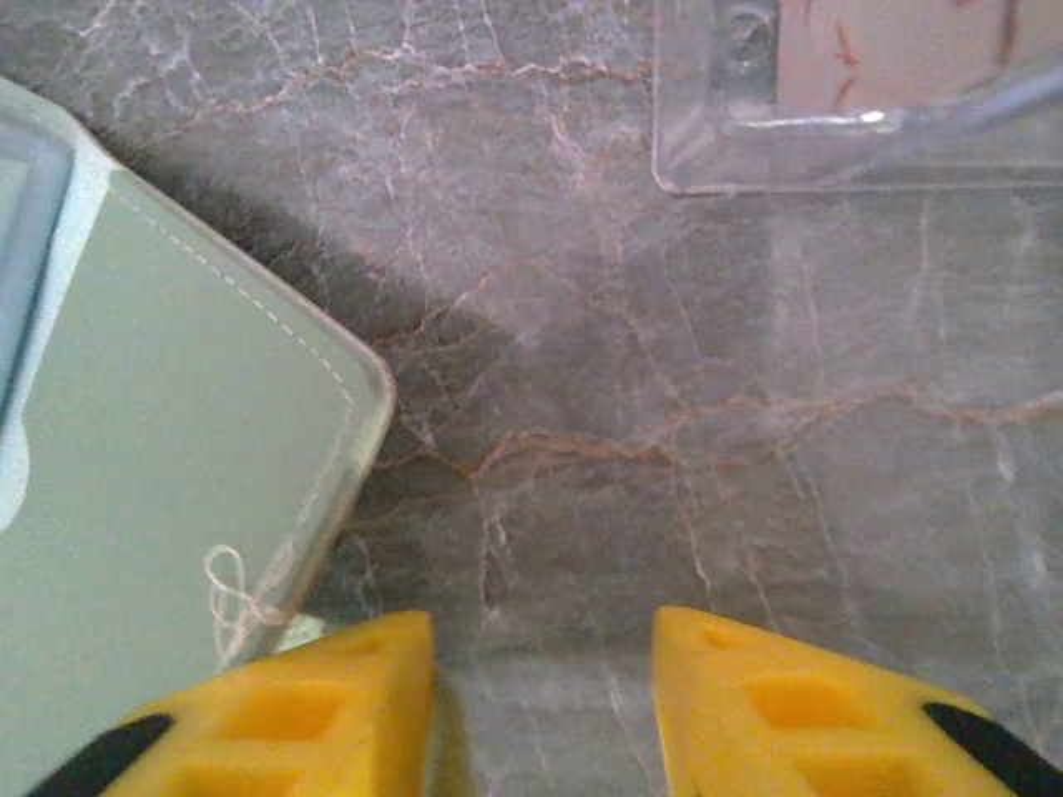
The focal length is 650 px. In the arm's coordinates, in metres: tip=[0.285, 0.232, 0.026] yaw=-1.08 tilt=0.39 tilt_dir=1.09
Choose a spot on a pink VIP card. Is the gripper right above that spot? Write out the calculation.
Pink VIP card: at (851, 53)
Spot straight below the gripper: (555, 605)
Error right in the image ≈ 0.039 m
Error up in the image ≈ 0.079 m
Image right, in the arm's axes = (cos(yaw), sin(yaw)) = (cos(-1.08), sin(-1.08)) = (0.471, -0.882)
Image up, in the arm's axes = (-sin(yaw), cos(yaw)) = (0.882, 0.471)
Move = error right × image right + error up × image up = 0.039 × (0.471, -0.882) + 0.079 × (0.882, 0.471) = (0.088, 0.003) m
New position = tip + move = (0.285, 0.232) + (0.088, 0.003) = (0.373, 0.235) m
Length of the move = √(0.088² + 0.003²) = 0.088 m
Lined up (within 0.02 m)? 0.088 ≥ 0.02, so no
